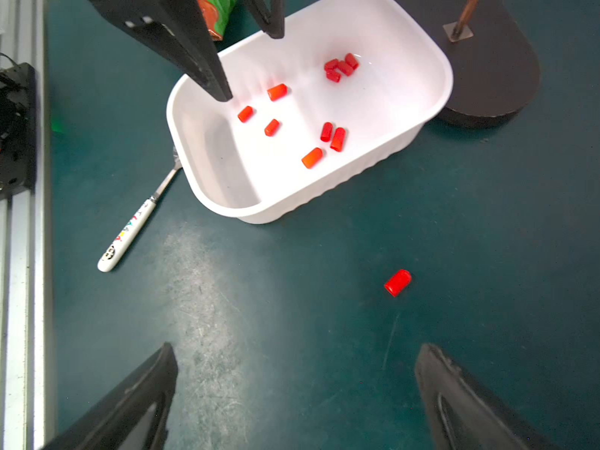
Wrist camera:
hey which is further back, point (165, 84) or point (408, 45)
Tell me briefly.
Answer: Point (165, 84) is further away.
depth from camera for point (29, 299)
Tell me briefly.
Answer: Point (29, 299) sits about 264 millimeters away.
What is the depth value of point (459, 204)? Tell me briefly.
Answer: Depth: 262 millimeters.
So how far away from us is point (48, 372) in this picture? Tell me briefly.
Answer: It's roughly 241 millimeters from the lens.
What's the depth of point (96, 118) in this frame? Tell me briefly.
Answer: Its depth is about 332 millimeters.
